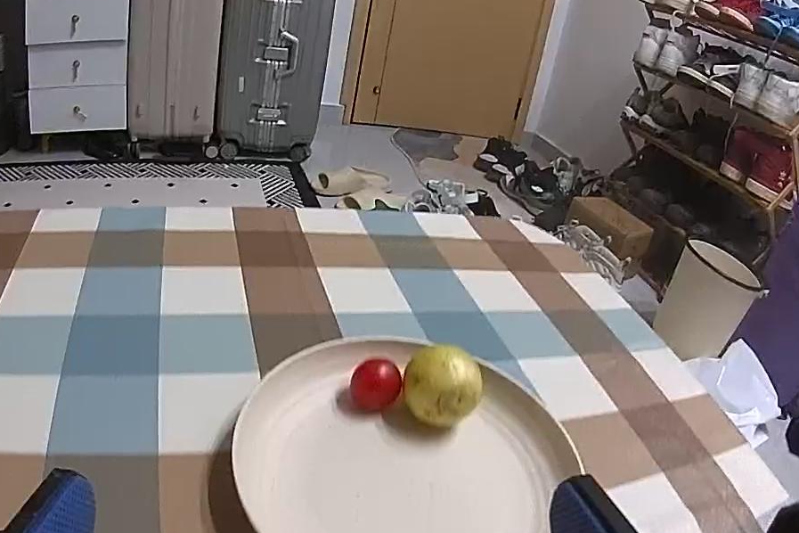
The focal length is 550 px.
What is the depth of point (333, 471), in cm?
29.2
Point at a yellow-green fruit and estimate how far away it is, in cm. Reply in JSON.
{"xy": [443, 385], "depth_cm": 30.1}
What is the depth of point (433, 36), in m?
2.146
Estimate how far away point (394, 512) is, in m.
0.275
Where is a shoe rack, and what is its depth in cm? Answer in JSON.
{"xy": [729, 96], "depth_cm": 108.9}
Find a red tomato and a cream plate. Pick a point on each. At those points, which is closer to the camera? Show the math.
Red tomato: at (376, 383), depth ≈ 32.0 cm
Cream plate: at (408, 515), depth ≈ 27.4 cm
Comparison: 27.4 < 32.0
Closer: cream plate
